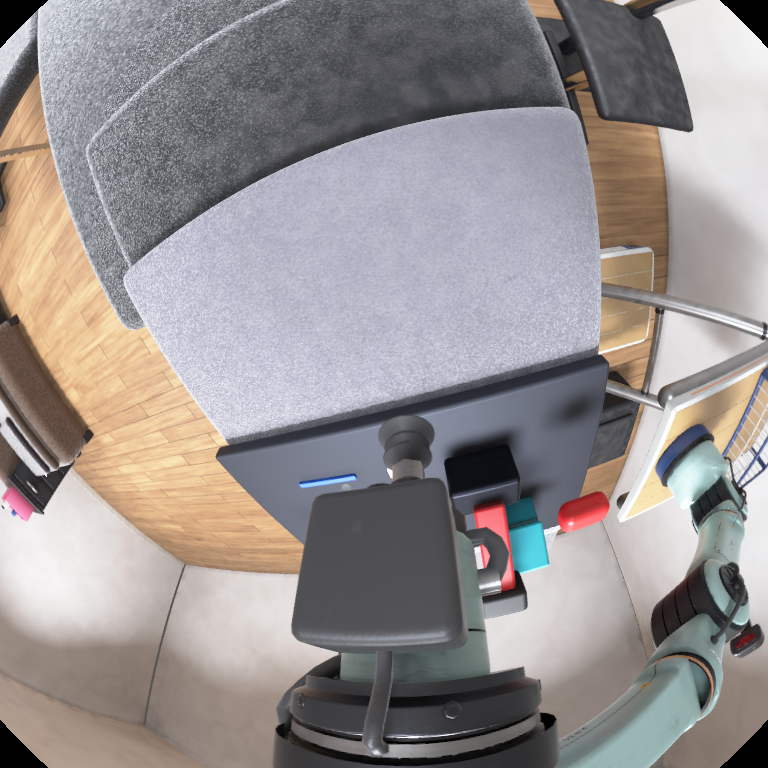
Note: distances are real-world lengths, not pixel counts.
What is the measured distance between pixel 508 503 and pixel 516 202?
1.773ft

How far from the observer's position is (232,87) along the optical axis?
0.29 meters

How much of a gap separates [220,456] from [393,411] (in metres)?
0.42

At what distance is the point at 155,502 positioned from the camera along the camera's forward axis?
250.7 centimetres

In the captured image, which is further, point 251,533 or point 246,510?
point 251,533

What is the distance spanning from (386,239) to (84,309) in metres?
2.10

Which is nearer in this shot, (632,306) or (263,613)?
(632,306)

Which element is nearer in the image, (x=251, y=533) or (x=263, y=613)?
(x=251, y=533)

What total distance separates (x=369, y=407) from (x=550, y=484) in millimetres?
515

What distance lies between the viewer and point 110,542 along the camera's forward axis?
8.459 ft

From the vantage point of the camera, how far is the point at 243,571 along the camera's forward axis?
347.7cm

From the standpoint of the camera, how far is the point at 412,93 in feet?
1.04

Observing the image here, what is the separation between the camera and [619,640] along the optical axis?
1.52 m

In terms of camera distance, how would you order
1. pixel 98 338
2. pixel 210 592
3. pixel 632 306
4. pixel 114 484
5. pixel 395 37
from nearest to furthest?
pixel 395 37 → pixel 632 306 → pixel 98 338 → pixel 114 484 → pixel 210 592

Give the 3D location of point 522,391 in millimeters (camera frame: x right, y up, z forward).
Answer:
(248, -13, 513)

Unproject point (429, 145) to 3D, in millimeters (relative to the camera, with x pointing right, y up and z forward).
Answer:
(62, 322, 325)

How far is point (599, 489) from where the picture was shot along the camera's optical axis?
2.22m

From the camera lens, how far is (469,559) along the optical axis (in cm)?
7.4

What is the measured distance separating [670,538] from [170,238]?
2912 mm

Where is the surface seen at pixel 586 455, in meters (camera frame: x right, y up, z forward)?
(0.494, -0.174, 0.624)

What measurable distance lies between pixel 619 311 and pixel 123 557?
18.648ft

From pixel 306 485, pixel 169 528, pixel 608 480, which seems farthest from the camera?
pixel 169 528

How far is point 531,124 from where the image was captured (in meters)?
0.29
